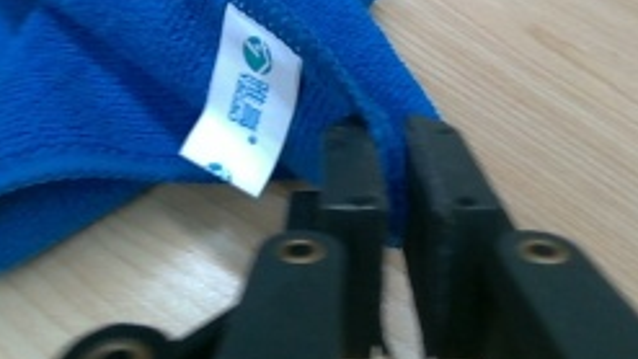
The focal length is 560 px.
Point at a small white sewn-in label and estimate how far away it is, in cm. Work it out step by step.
Position in the image: (233, 143)
Opposite edges: (222, 177), (269, 32)
Apparent span = √((269 - 222)² + (177 - 32)²) = 152 px
Real span ≈ 3.0 cm
Distance = focal length × real span / apparent span = 560 × 3.0 / 152 = 11.1 cm
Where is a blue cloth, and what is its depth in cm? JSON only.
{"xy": [42, 52], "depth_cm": 13.2}
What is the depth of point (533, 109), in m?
0.176
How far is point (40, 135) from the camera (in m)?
0.109
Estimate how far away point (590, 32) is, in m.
0.199
